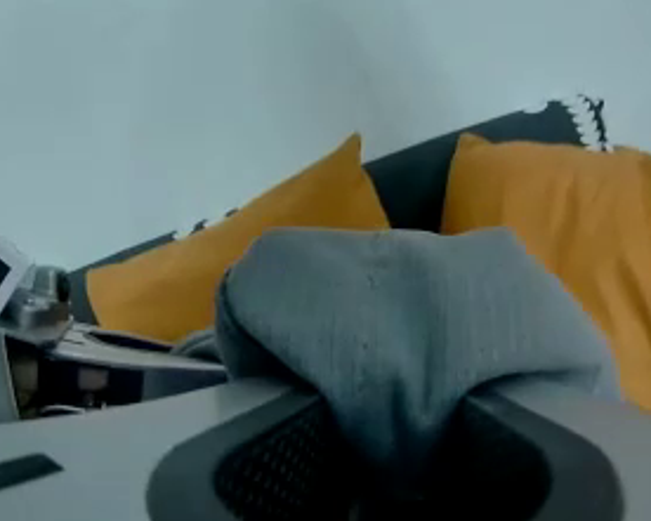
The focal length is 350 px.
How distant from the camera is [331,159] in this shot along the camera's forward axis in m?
0.455

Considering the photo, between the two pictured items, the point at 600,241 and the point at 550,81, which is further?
the point at 550,81

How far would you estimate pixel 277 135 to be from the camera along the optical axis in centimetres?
56.4

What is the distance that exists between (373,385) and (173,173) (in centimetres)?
62.0

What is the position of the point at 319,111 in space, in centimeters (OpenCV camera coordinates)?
(-1.5, -23.5, 53.9)

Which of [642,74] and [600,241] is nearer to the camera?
[600,241]

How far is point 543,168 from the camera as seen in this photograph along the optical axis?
373 millimetres

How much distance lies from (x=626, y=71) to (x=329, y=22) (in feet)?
1.783

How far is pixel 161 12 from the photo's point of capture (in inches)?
18.78

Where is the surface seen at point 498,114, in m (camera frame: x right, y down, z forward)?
(0.285, -0.238, 0.509)

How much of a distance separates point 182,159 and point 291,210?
276 millimetres

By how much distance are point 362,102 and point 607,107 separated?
0.454 m

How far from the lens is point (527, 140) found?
0.468m

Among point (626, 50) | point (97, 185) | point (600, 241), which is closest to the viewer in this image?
point (600, 241)

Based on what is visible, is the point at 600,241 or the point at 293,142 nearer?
the point at 600,241

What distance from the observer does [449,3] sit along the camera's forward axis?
0.433 m

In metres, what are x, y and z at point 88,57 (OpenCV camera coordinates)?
(-0.429, -0.325, 0.519)

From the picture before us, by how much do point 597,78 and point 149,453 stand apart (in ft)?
2.375

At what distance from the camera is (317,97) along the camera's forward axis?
20.79 inches

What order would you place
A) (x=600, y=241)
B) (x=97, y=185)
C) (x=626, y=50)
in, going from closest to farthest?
(x=600, y=241) < (x=626, y=50) < (x=97, y=185)

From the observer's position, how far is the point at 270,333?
9.7 cm

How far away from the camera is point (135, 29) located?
49.2cm

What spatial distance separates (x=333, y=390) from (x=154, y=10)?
0.640 meters
